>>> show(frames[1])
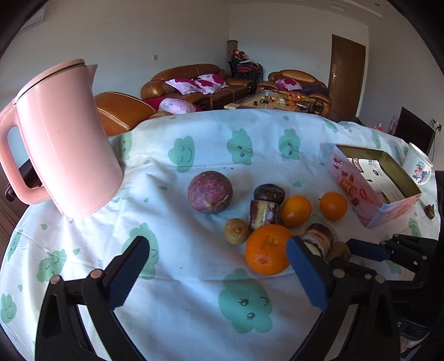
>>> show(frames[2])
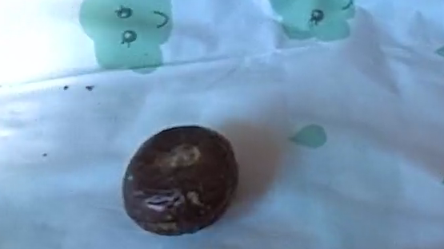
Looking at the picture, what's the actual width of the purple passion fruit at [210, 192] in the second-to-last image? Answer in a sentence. From the image, the width of the purple passion fruit at [210, 192] in the second-to-last image is estimated at 2.0 inches.
